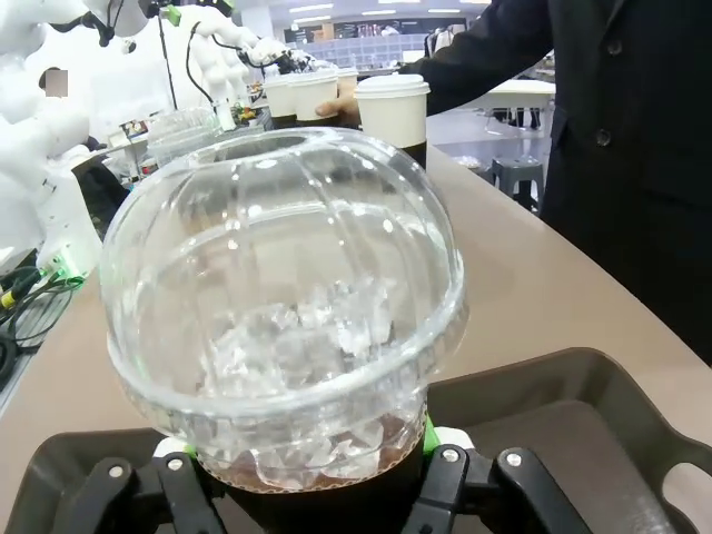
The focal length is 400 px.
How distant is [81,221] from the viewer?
75.2cm

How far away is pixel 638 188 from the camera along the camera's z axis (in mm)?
348

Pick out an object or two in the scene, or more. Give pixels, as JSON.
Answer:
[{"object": "clear dome-lidded cup", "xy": [283, 324]}]

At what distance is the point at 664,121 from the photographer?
29.2 cm

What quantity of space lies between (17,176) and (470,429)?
91.6 cm

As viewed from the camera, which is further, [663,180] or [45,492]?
[663,180]

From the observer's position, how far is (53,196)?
0.673m

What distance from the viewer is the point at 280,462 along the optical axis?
7.8 cm

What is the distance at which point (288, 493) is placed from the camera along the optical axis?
0.270 ft

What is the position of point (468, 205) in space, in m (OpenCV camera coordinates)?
(0.147, -0.094, 0.508)

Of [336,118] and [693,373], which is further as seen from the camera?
[336,118]

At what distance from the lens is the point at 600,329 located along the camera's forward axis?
27.7 cm

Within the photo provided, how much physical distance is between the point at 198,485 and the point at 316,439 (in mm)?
34

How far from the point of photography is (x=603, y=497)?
163 millimetres

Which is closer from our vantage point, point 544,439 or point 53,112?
point 544,439

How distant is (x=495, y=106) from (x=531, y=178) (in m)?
0.512

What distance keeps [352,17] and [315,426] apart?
7048 mm

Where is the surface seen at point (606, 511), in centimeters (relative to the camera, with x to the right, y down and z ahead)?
(13.1, 12.2, 15.6)
